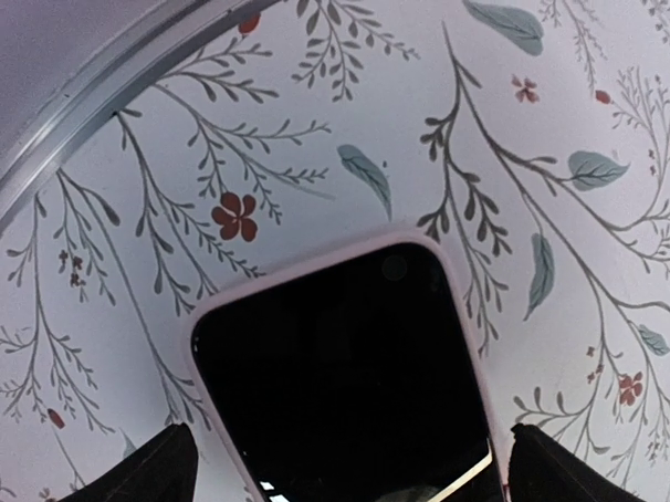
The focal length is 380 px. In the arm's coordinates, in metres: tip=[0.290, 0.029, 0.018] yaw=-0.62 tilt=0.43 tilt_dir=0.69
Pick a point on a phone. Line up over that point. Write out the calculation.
Phone: pixel (333, 370)
Where the gripper would land: (348, 435)
Gap right in the picture ~ -0.005 m
Gap up in the picture ~ 0.020 m
Picture right, in the arm's axes = (cos(yaw), sin(yaw)) = (cos(-0.62), sin(-0.62)) = (0.814, -0.581)
Picture up, in the arm's axes = (-sin(yaw), cos(yaw)) = (0.581, 0.814)
Move = gap right * picture right + gap up * picture up = -0.005 * (0.814, -0.581) + 0.020 * (0.581, 0.814) = (0.008, 0.019) m
Target = tip + move = (0.290, 0.029) + (0.008, 0.019) = (0.298, 0.048) m
Distance to move = sqrt(0.008**2 + 0.019**2) = 0.021 m
Lined up before moving (within 0.02 m)? 0.021 >= 0.02, so no
